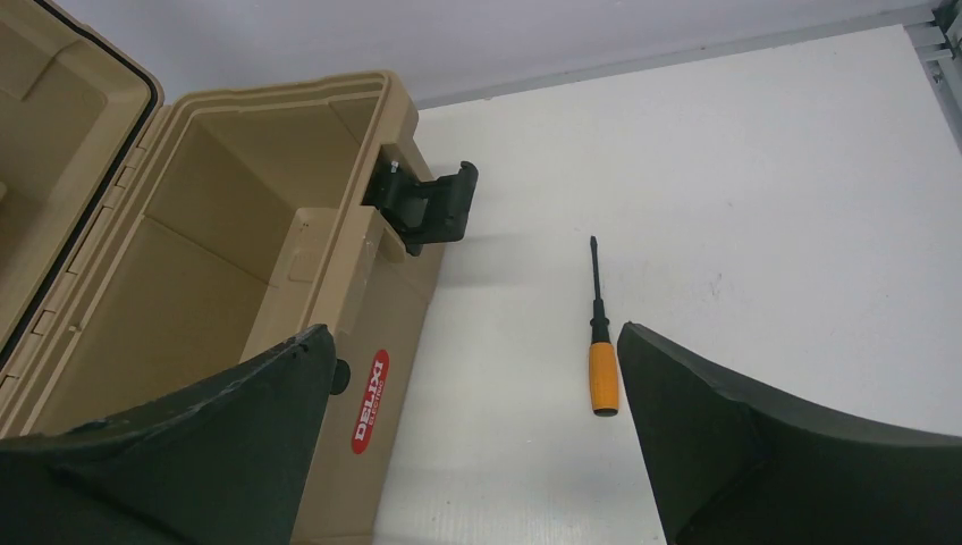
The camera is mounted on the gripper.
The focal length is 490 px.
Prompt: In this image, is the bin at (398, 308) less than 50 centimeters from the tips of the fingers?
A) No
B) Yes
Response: B

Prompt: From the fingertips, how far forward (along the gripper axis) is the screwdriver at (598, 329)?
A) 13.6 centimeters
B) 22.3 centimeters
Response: A

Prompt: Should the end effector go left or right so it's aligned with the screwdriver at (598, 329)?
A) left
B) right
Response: B

